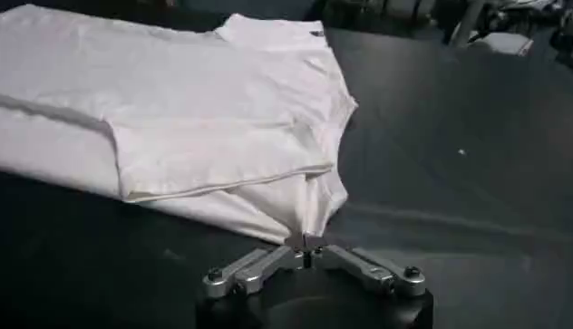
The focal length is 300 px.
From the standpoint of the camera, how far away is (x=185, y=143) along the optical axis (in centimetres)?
28.3

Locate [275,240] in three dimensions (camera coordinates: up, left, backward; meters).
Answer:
(-0.058, 0.009, -0.223)

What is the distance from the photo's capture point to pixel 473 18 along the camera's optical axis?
1.450 metres

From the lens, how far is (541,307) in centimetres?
20.1

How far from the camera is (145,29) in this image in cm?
51.1

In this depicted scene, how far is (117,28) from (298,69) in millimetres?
330

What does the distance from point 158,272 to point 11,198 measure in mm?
153

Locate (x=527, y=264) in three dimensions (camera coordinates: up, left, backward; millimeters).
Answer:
(-79, -190, -227)

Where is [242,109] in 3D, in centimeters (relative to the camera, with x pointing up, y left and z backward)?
(6.3, 5.0, -34.0)

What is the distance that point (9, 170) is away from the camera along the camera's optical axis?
0.267 m

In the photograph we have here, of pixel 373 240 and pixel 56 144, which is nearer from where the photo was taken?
pixel 373 240

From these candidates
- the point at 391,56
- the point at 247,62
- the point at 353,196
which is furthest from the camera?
the point at 391,56

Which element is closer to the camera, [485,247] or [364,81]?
[485,247]

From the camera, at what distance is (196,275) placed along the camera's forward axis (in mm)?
206

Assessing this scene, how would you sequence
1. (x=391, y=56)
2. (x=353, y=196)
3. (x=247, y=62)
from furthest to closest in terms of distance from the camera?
(x=391, y=56) → (x=247, y=62) → (x=353, y=196)

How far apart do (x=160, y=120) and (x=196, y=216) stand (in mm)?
130

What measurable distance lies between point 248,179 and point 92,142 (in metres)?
0.166

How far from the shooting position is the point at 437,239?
24.0cm

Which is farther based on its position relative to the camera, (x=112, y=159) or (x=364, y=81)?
(x=364, y=81)

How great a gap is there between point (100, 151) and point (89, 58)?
225mm

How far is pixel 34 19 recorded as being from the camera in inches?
20.11

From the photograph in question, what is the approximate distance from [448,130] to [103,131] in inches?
15.36

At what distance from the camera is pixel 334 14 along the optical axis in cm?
145.5
